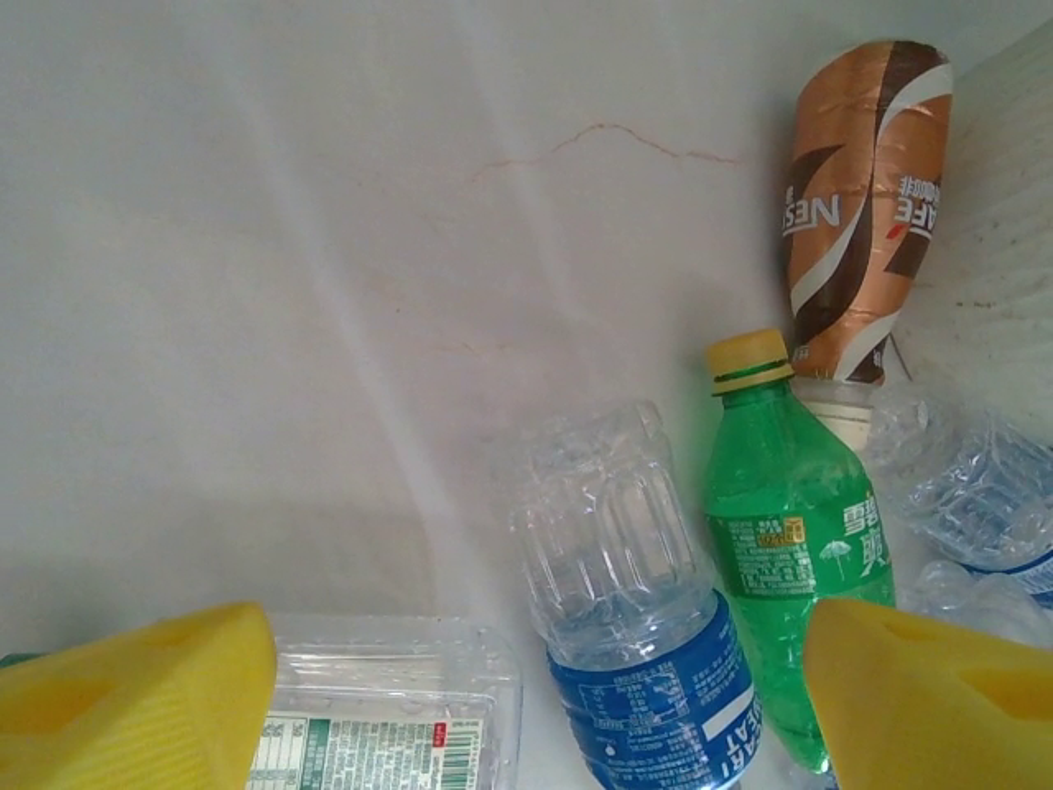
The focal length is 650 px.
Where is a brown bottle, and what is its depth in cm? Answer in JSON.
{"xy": [856, 198], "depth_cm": 25.2}
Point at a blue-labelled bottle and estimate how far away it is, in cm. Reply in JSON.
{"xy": [634, 626], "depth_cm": 19.4}
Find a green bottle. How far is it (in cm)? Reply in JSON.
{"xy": [790, 562], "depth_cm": 22.2}
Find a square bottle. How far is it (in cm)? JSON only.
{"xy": [387, 710], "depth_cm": 16.2}
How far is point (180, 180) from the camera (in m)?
0.211
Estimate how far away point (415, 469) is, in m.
0.230
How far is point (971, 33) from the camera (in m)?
0.355
